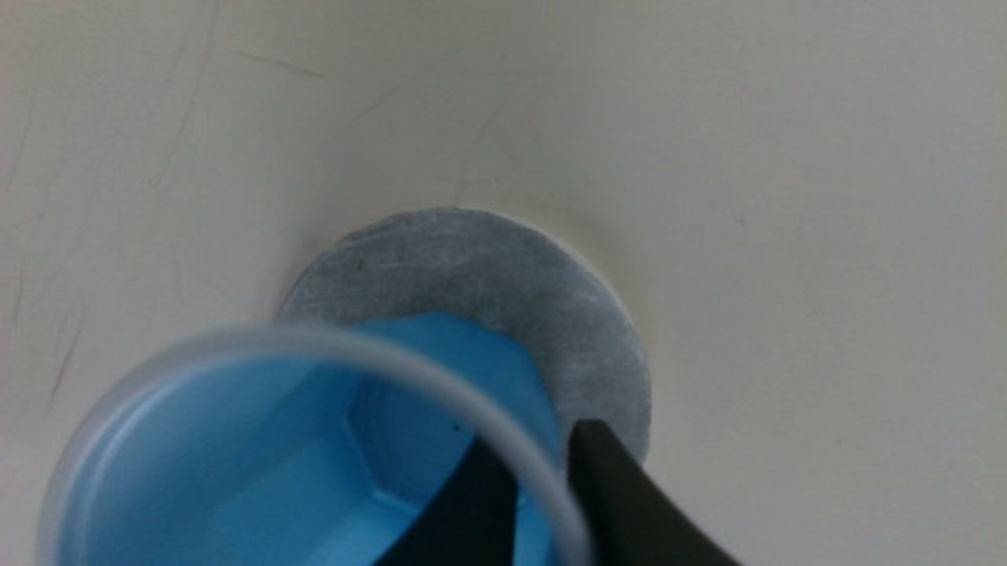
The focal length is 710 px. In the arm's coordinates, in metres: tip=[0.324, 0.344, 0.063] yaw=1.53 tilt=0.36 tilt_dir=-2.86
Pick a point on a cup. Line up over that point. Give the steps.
Cup: pixel (269, 456)
Going straight down, the gripper lands at: (542, 455)
Offset right in the image ≈ -0.059 m
Offset up in the image ≈ -0.005 m
Image right, in the arm's axes = (cos(yaw), sin(yaw)) = (cos(1.53), sin(1.53)) = (0.041, 0.999)
Image up, in the arm's axes = (-sin(yaw), cos(yaw)) = (-0.999, 0.041)
Move = offset right × image right + offset up × image up = -0.059 × (0.041, 0.999) + (-0.005) × (-0.999, 0.041) = (0.003, -0.059) m
New position = tip + move = (0.324, 0.344) + (0.003, -0.059) = (0.327, 0.285) m
Distance to move = √(0.003² + (-0.059)²) = 0.059 m
Already lined up (within 0.02 m)? 0.059 ≥ 0.02, so no
